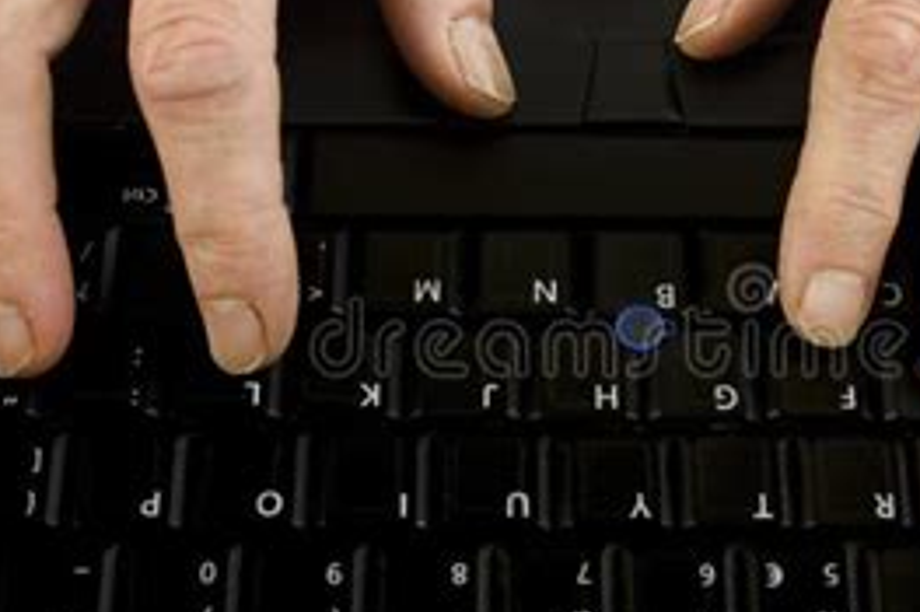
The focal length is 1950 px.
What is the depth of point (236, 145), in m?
0.293
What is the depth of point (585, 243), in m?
0.311
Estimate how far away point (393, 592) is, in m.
0.295
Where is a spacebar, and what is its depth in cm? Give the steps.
Position in the image: (543, 176)
Endpoints: (302, 173), (788, 176)
Size in the image = sqrt((788 - 302)^2 + (176 - 173)^2) = 486 px
True size ≈ 7.8 cm
Distance = focal length * true size / size in the image = 1950 * 7.8 / 486 = 31.3 cm
